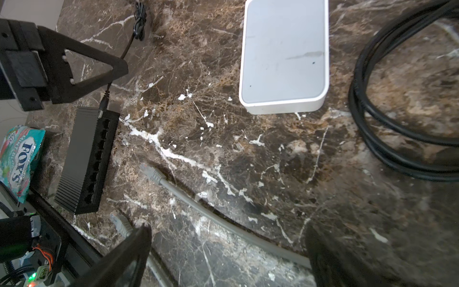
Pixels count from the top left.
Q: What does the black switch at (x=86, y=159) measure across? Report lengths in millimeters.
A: 68 millimeters
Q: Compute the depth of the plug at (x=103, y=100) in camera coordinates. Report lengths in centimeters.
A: 25.6 centimeters
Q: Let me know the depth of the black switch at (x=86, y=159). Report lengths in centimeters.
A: 22.4 centimeters
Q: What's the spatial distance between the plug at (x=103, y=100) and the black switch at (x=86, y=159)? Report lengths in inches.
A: 3.5 inches
